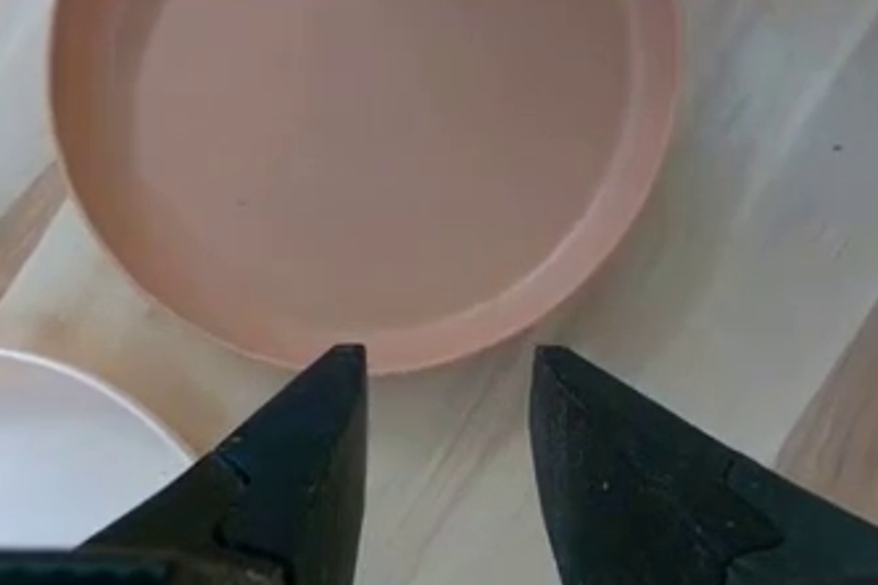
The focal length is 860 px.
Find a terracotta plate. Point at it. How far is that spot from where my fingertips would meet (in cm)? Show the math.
Where the fingertips would meet: pixel (461, 385), depth ≈ 11.0 cm
Terracotta plate: pixel (362, 83), depth ≈ 26.6 cm
Forward = object depth − fingertip depth = 26.6 − 11.0 = 15.6 cm
Right of the fingertips ≈ -1.6 cm
Down from the fingertips ≈ -6.7 cm
Total distance = √(forward² + right² + down²) = √(15.6² + (-1.6)² + (-6.7)²) = 17.1 cm
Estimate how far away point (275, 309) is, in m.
0.265
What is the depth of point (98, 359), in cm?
27.1
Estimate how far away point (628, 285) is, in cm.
25.3
